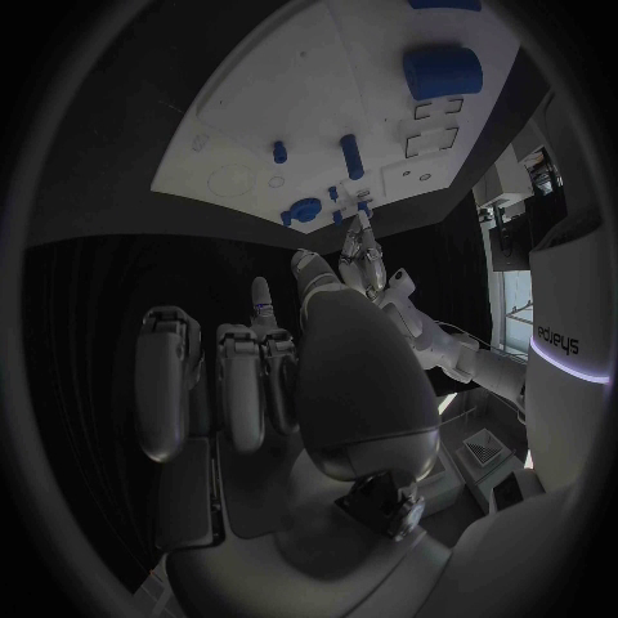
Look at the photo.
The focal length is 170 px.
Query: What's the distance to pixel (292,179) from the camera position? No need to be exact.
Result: Pixel (292,179) sits about 22 cm away.
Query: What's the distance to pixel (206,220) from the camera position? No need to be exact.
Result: Pixel (206,220) sits about 26 cm away.
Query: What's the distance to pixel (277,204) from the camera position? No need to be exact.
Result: Pixel (277,204) sits about 28 cm away.
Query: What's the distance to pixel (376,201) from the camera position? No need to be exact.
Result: Pixel (376,201) sits about 33 cm away.
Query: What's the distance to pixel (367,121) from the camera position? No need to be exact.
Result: Pixel (367,121) sits about 12 cm away.
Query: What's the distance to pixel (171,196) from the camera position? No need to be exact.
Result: Pixel (171,196) sits about 17 cm away.
